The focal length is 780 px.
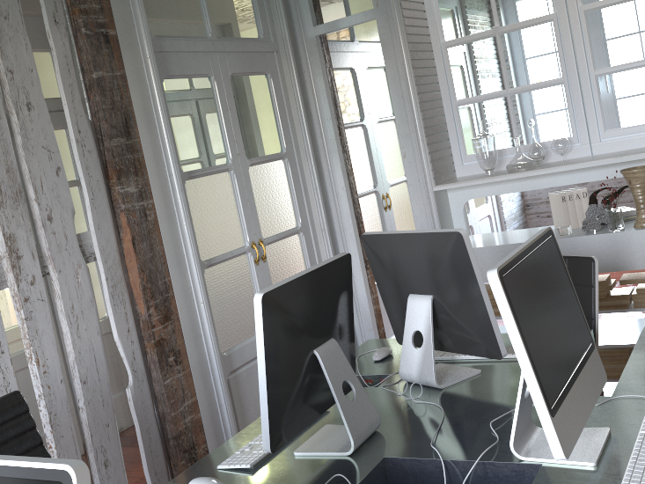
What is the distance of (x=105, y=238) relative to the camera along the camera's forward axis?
3004 mm

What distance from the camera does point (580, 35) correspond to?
12.9 ft

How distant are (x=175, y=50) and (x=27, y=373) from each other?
7.03 feet

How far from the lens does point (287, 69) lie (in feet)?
13.9

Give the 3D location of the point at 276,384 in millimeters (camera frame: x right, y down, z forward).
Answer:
(-115, 354, 1957)

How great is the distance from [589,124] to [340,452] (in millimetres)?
2608

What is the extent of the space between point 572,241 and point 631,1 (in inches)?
47.4

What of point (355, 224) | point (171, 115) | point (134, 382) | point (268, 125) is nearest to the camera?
point (134, 382)

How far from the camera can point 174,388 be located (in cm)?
319

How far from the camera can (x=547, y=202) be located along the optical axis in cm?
762

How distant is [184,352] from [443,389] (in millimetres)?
1273

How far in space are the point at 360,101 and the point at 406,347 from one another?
2818 millimetres

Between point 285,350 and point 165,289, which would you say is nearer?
point 285,350

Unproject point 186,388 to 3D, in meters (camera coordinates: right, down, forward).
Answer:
(-0.57, 0.61, 3.26)

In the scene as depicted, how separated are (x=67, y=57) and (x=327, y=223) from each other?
185cm

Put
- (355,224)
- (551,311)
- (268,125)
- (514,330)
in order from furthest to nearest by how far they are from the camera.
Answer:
(355,224), (268,125), (551,311), (514,330)

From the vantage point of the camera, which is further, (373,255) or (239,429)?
(239,429)

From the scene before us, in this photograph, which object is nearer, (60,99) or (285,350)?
(285,350)

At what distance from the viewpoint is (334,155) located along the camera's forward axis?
436 centimetres

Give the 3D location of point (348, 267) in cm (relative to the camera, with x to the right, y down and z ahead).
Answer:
(7, 7, 227)

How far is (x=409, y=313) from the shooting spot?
8.25 ft

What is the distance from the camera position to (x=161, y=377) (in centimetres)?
313

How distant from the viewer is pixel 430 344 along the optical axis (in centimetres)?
243
